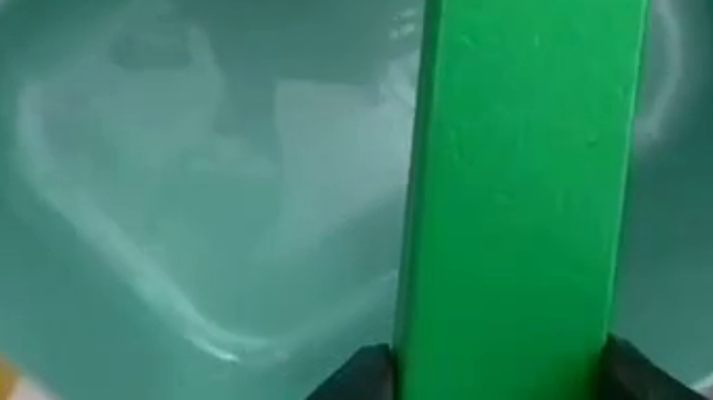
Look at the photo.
Checking: how far is the teal tray @ (267, 153) from my camera right now in millimetres? Just the number.
Answer: 200
The spot at pixel (41, 92) vs the spot at pixel (466, 102): how much deeper into the scene is the first in millimetres? Just the number.
Answer: 99
closer one? the long green bar @ (523, 153) / the spot at pixel (189, 394)
Answer: long green bar @ (523, 153)
What's the camera depth reading for the spot at pixel (697, 333) in millimetres? Just the number.
Answer: 157
If you measured straight from the teal tray @ (267, 153) to the long green bar @ (523, 153) with a ruler, what would you get in millimetres? Just the number.
Answer: 122
Tell me how far into the scene the spot at pixel (432, 147) sits, measured from the camera. Use millimetres. Just the number.
Answer: 88
camera to the spot at pixel (559, 297) distance pls
Use millimetres. Just the number.
Answer: 88
